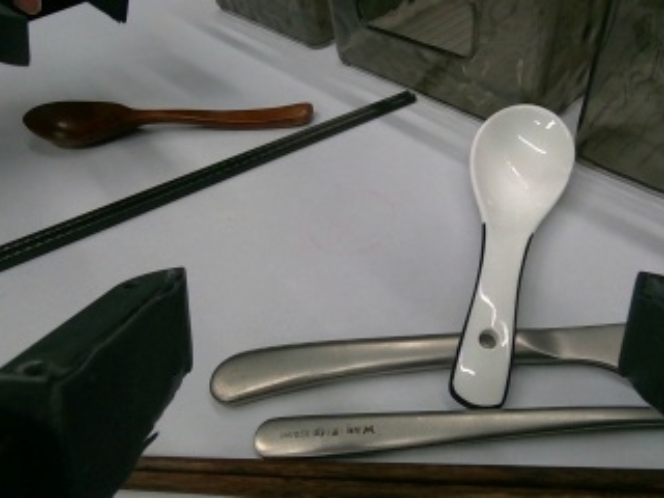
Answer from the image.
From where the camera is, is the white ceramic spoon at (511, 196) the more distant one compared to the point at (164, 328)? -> Yes
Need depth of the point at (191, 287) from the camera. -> 192 millimeters
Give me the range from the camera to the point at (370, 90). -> 269 millimeters
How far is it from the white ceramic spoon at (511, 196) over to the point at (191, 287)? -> 137 millimeters
